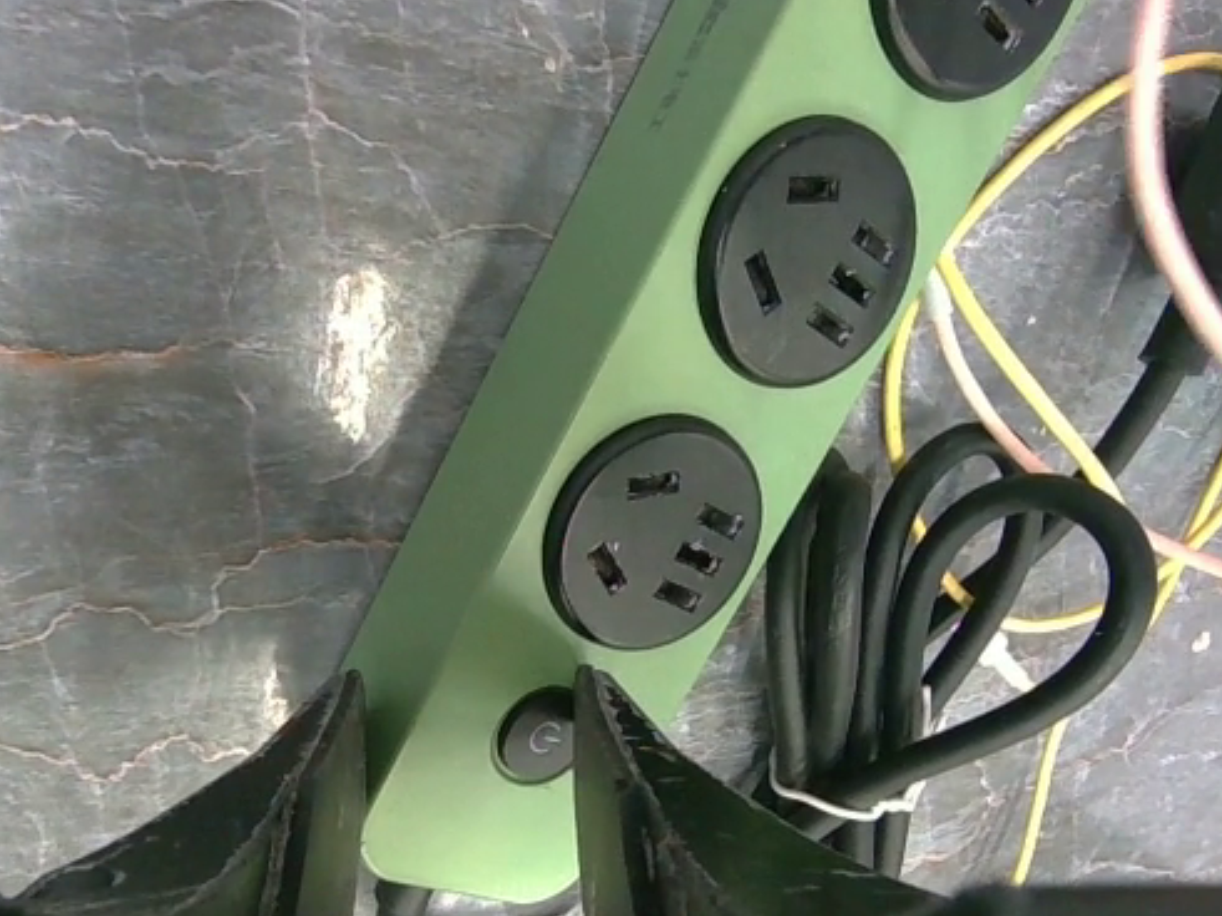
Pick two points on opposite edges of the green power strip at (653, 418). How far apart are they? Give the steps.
Physical size ~ 5.1 cm
Opposite edges: (505, 341), (799, 494)
Size in pixels = sqrt((799 - 505)**2 + (494 - 341)**2) = 331 px
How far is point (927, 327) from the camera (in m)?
0.188
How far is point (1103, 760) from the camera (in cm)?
27.5
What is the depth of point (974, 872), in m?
0.271
